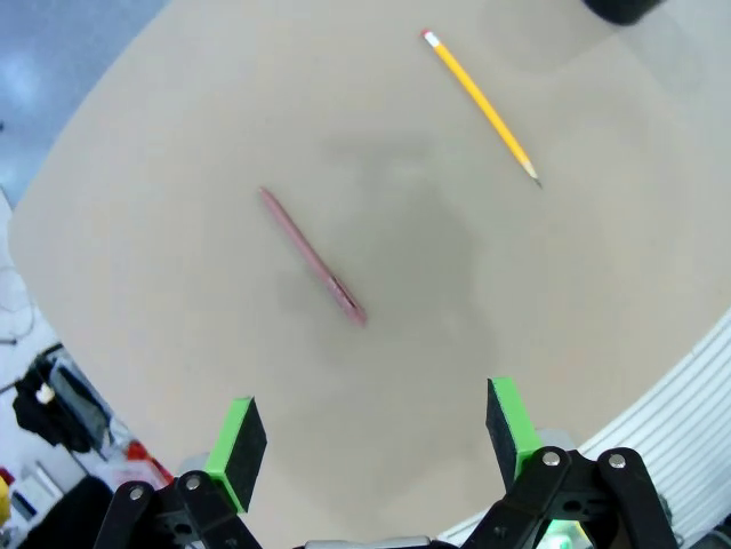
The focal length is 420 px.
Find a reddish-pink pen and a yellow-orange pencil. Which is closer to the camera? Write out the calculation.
Reddish-pink pen: pixel (344, 297), depth ≈ 34.7 cm
Yellow-orange pencil: pixel (430, 37), depth ≈ 29.7 cm
Comparison: 29.7 < 34.7
Closer to the camera: yellow-orange pencil
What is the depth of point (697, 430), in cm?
49.8
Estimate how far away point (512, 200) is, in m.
0.324
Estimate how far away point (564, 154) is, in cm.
31.2
